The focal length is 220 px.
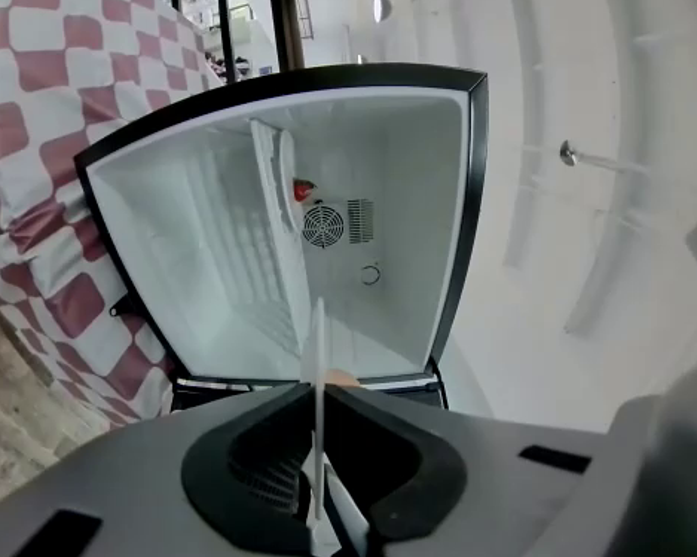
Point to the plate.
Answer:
(318, 352)

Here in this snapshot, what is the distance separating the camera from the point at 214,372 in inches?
13.47

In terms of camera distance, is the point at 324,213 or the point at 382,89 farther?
the point at 324,213

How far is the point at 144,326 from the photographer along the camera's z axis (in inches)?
11.07

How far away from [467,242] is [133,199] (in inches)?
16.81

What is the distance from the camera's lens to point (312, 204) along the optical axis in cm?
39.7

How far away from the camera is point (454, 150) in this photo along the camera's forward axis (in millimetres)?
192

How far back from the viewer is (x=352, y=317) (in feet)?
1.486

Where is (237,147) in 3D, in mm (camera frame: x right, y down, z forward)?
(-193, -236, 334)

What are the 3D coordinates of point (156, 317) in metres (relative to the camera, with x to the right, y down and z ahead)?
(-0.291, 0.061, 0.268)

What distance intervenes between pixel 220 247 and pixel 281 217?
24.3 centimetres

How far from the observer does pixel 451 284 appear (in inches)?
10.28

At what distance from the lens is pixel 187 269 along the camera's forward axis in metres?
0.346

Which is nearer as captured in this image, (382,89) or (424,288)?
(382,89)

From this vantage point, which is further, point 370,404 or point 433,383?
point 433,383

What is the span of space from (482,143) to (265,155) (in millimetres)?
216

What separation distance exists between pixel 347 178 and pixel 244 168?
7.45 inches

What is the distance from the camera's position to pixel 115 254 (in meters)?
0.206
